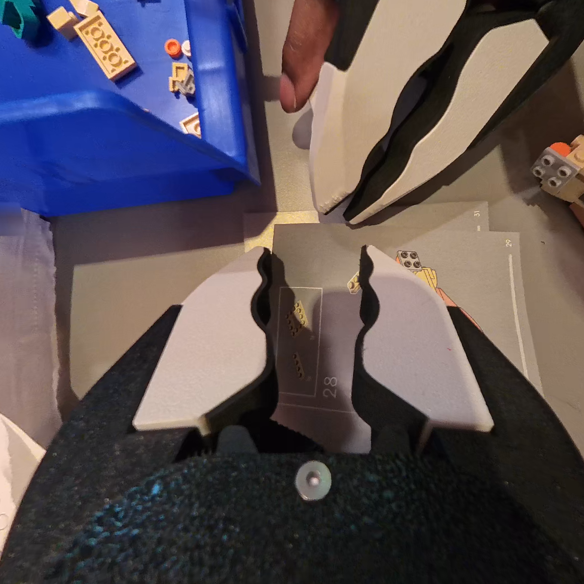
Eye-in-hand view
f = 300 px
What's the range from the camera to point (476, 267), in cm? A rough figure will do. 15 cm
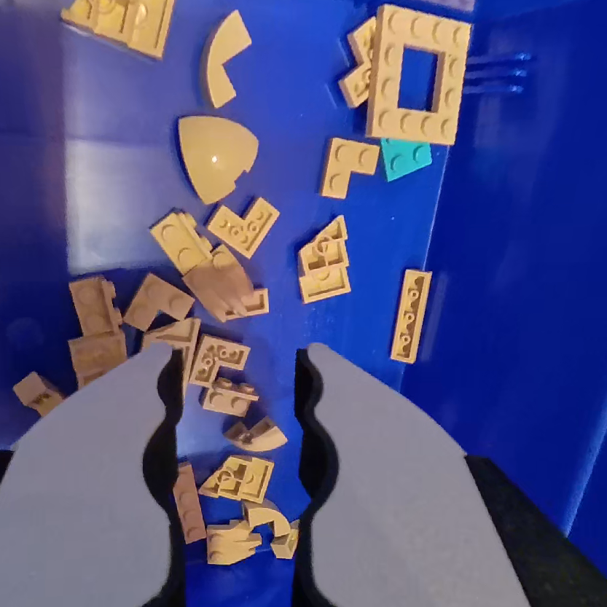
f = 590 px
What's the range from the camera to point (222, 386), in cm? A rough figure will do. 18 cm
